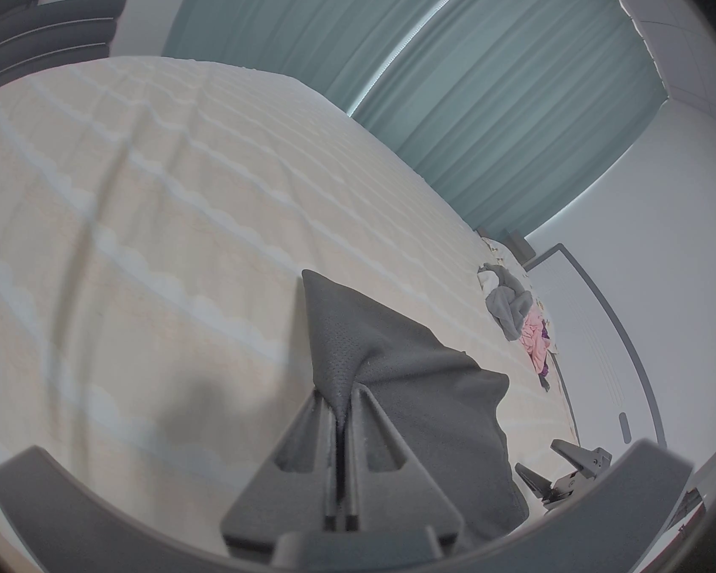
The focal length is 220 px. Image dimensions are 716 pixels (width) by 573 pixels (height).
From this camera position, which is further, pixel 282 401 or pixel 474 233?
pixel 474 233

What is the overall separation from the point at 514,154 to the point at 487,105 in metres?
0.388

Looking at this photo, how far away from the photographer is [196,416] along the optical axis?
0.085m

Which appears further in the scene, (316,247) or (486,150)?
(486,150)

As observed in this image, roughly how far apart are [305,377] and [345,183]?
32.4 centimetres

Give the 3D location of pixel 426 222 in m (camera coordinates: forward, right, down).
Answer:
(0.573, 0.187, -0.171)

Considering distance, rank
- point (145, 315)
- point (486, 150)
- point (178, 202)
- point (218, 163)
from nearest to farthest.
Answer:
1. point (145, 315)
2. point (178, 202)
3. point (218, 163)
4. point (486, 150)

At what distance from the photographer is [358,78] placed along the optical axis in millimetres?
1009

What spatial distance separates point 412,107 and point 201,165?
1.456 m

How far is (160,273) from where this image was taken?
0.105 meters

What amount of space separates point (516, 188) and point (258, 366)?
1.915 meters

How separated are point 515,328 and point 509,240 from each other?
1.468 m

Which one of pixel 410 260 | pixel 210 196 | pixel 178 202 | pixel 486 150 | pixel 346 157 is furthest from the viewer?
pixel 486 150

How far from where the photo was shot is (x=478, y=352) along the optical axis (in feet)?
1.150

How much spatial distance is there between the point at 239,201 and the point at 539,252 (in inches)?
76.99

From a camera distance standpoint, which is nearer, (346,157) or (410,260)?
(410,260)

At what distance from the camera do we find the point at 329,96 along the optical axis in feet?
3.598

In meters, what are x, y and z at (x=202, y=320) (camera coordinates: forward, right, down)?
(0.113, -0.092, 0.021)

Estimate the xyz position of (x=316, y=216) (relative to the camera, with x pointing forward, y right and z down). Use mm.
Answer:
(247, -49, -82)

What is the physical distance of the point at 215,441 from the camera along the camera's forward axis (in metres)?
0.085

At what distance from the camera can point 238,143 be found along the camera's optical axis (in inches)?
8.78

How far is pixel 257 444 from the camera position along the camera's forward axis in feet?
0.319

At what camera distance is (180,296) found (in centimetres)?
10.9
